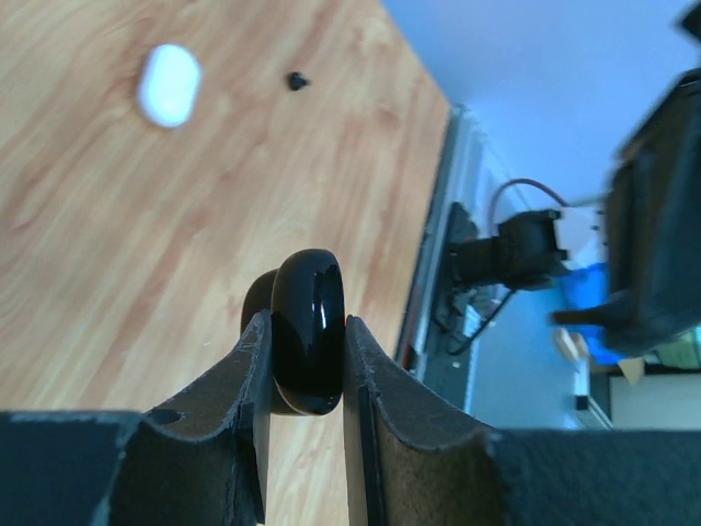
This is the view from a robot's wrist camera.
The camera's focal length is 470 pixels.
The image puts point (285,284) at a depth of 145 mm.
In terms of distance to the camera, between point (518,57) and point (249,401) the larger belongs to point (518,57).
Point (369,269) is at a depth of 518 mm.
Depth comparison of point (215,327) and point (53,192): the farther is point (215,327).
The distance of point (53,192) from point (215,327) is about 144 mm.
Point (183,339) is at a depth of 331 mm.
In the real scene, point (518,57) and point (183,339) are separated by 654 mm, point to point.
Point (369,269) and point (249,401) sit about 437 mm from each other.
